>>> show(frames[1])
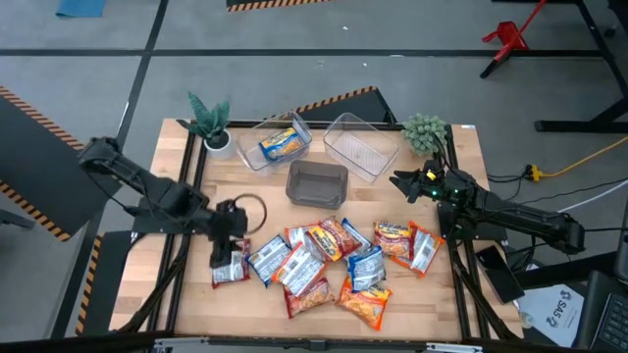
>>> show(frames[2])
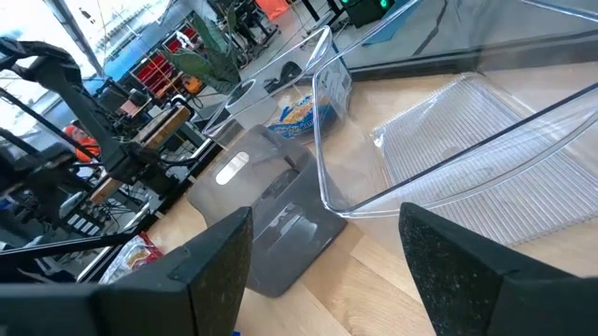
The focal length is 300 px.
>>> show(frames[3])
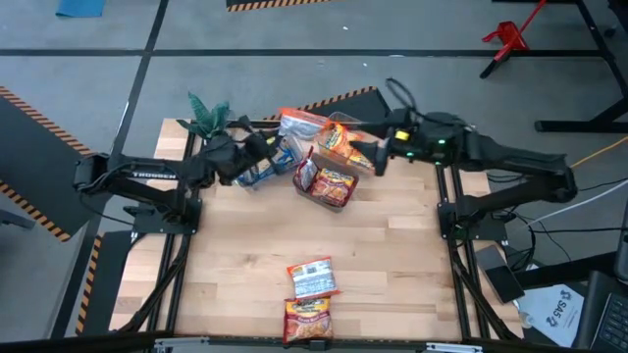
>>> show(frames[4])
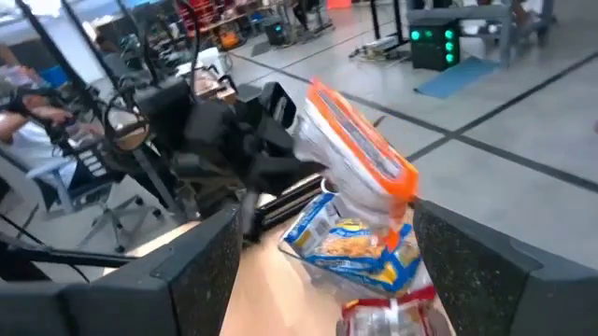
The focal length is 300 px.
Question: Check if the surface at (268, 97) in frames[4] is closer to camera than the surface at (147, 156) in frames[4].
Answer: yes

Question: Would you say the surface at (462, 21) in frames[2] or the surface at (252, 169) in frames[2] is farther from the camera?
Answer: the surface at (252, 169) in frames[2]

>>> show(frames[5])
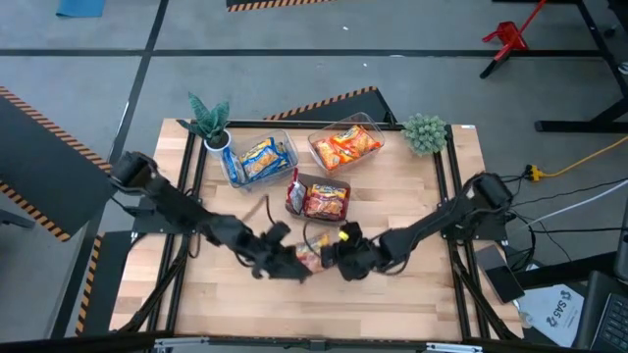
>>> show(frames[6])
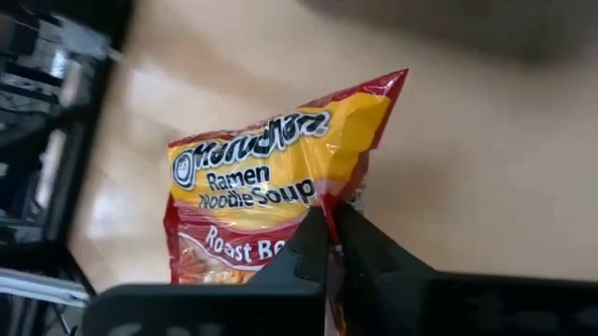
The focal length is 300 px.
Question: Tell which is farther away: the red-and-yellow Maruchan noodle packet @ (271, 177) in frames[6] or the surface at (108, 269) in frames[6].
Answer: the surface at (108, 269) in frames[6]

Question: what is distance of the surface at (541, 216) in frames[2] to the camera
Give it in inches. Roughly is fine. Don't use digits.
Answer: eight inches

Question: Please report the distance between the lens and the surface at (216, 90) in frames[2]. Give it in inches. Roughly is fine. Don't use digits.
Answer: twenty-seven inches

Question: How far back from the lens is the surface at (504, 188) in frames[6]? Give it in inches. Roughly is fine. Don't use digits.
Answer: six inches

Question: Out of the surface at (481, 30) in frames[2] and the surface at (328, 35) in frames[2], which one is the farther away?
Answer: the surface at (328, 35) in frames[2]

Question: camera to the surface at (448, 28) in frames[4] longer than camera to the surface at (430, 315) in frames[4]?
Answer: yes

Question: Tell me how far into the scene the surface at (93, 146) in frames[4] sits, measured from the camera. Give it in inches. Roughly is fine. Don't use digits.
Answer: seventy inches

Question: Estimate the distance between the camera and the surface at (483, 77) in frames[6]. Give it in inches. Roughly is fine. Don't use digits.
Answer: six inches

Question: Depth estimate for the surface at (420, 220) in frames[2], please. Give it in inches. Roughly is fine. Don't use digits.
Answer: four inches

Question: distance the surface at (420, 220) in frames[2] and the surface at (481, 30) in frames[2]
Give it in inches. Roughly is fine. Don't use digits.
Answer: thirteen inches

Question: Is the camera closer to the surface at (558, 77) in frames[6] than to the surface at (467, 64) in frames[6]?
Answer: yes

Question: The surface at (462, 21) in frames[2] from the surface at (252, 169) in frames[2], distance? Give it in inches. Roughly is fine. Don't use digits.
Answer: thirteen inches

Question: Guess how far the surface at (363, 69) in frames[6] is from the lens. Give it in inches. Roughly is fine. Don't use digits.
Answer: eight inches

